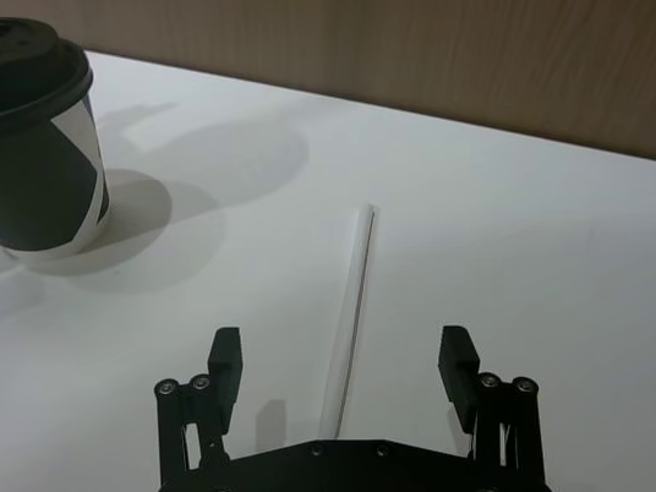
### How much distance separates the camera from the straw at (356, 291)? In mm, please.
About 254 mm.

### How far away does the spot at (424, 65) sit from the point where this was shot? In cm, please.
Somewhere near 35.6 cm.

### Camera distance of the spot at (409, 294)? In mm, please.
That's 256 mm.

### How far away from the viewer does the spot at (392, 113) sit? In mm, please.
I'd estimate 387 mm.

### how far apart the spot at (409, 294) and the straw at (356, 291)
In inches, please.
It comes to 1.1 in.

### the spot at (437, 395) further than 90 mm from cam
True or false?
true

